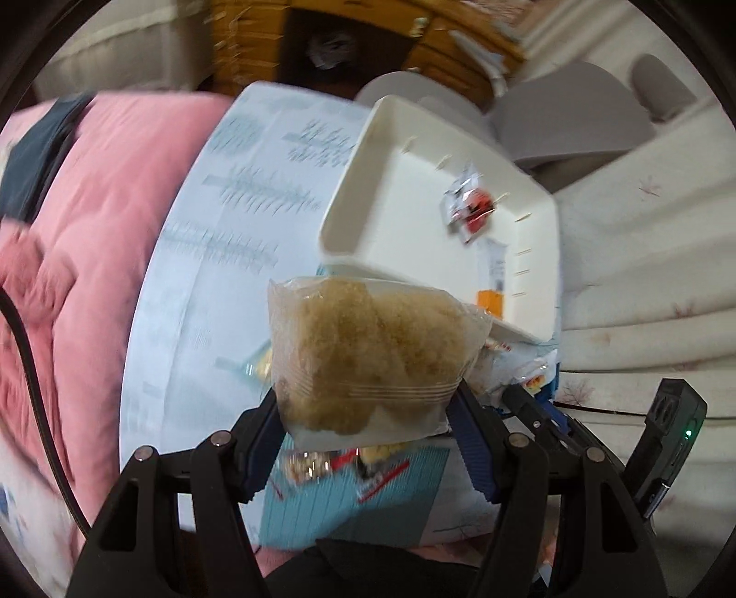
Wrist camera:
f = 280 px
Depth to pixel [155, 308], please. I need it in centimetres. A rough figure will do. 26 cm from the camera.
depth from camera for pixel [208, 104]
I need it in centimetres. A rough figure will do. Roughly 42 cm.
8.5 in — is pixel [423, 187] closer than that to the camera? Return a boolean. False
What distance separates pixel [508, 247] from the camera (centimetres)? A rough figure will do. 42 cm from the camera.
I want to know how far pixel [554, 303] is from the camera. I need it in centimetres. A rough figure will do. Estimated at 32 cm.
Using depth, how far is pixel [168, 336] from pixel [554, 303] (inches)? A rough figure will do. Straight line: 19 in.
